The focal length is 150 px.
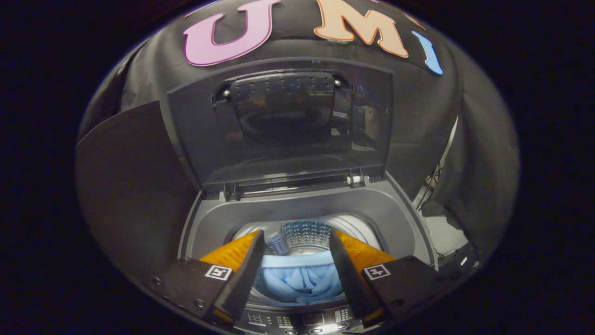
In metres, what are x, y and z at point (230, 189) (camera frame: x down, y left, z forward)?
(0.032, 0.126, 0.249)

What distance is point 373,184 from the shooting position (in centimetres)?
26.2

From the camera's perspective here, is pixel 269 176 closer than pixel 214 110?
No

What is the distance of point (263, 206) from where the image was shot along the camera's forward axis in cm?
25.0

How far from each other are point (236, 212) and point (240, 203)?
0.080ft

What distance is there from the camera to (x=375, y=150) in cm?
24.9

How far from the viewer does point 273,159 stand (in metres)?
0.239

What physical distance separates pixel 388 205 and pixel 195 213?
13.42 inches

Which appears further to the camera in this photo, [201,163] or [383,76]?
[201,163]

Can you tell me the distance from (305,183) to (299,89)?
0.175 metres

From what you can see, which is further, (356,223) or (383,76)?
(356,223)

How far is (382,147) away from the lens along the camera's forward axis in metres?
0.247

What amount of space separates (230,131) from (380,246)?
0.333m

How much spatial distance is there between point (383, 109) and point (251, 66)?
21.2 centimetres

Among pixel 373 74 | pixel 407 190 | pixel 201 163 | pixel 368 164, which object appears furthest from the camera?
pixel 407 190

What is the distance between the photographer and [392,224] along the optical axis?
21.6 cm

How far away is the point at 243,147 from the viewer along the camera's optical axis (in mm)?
217

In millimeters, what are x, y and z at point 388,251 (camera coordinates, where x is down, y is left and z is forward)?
(149, -146, 193)

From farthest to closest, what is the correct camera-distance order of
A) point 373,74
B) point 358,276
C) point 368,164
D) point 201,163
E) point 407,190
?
point 407,190 > point 368,164 > point 201,163 > point 373,74 > point 358,276

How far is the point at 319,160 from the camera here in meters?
0.251

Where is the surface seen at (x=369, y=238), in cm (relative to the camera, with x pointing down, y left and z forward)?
(13.9, -12.8, 24.2)

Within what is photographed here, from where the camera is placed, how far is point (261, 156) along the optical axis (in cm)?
23.1

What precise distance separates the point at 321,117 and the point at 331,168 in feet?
0.340
